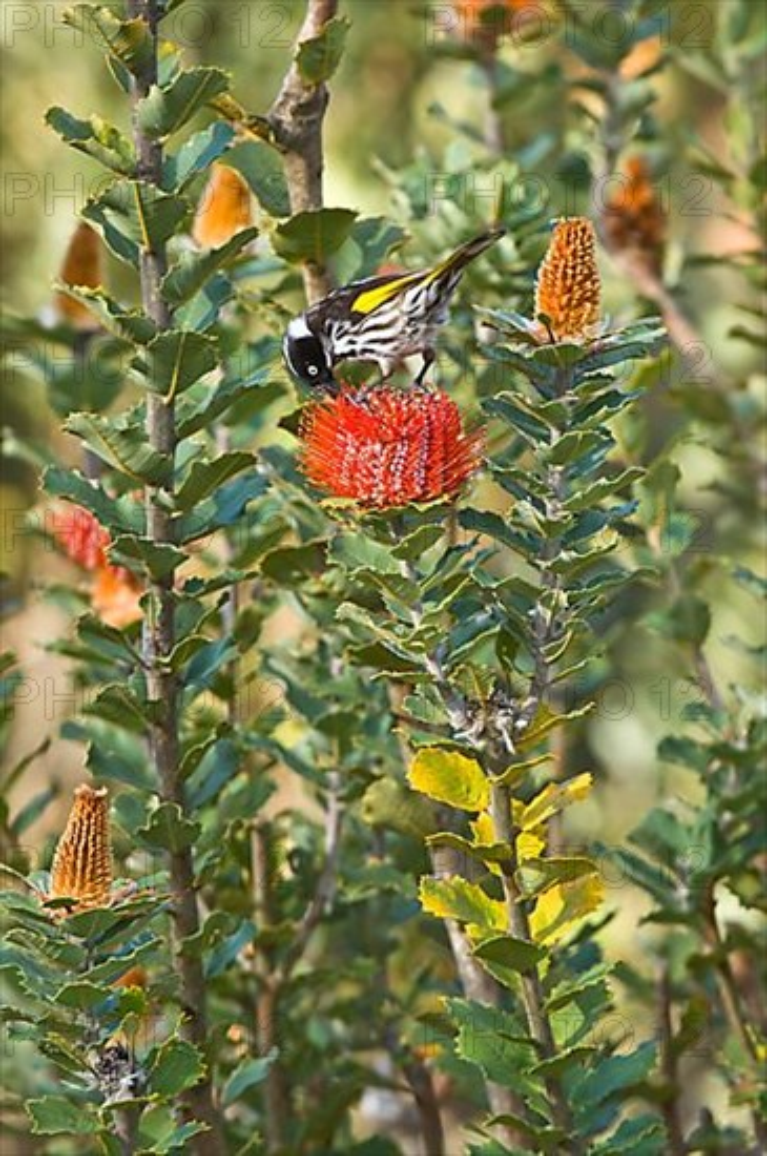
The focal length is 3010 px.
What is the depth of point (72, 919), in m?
1.602
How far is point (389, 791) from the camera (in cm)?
193.3
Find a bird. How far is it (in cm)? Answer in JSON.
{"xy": [379, 320], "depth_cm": 179.3}
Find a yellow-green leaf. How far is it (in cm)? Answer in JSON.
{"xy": [461, 902], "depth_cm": 167.6}
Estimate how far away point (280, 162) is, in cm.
186.0
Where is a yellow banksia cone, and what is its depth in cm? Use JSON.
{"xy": [85, 852], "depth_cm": 161.6}
